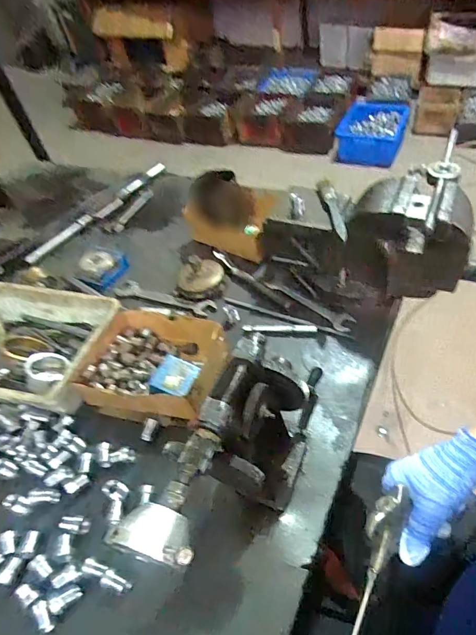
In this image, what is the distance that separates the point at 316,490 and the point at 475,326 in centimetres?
112.3

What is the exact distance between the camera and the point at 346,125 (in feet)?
7.777

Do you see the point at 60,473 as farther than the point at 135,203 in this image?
No

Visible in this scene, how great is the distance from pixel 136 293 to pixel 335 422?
407mm

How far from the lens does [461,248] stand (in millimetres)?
541

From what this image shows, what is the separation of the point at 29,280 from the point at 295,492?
0.560m

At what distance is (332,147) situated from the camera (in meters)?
2.391

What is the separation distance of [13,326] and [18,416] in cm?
18.4

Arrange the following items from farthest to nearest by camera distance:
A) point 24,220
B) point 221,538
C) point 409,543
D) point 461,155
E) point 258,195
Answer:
point 461,155 → point 24,220 → point 258,195 → point 221,538 → point 409,543

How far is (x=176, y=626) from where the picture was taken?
1.167ft

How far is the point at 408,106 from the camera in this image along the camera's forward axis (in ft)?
8.000

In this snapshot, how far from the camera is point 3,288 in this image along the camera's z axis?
674mm

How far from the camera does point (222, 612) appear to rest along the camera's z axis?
35.7 cm

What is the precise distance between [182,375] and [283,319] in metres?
0.176

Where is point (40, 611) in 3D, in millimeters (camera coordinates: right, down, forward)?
(-179, 275, 383)

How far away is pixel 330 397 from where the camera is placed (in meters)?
0.511

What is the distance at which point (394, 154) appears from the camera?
232.0 cm

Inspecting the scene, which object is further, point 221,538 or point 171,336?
point 171,336

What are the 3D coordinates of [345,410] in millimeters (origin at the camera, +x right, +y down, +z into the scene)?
(140, 121, 495)

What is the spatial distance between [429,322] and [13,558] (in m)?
1.247

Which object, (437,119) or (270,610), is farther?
(437,119)

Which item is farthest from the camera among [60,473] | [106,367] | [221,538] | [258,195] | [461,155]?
[461,155]

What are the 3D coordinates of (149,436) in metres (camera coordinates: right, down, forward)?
(-0.102, 0.149, 0.512)
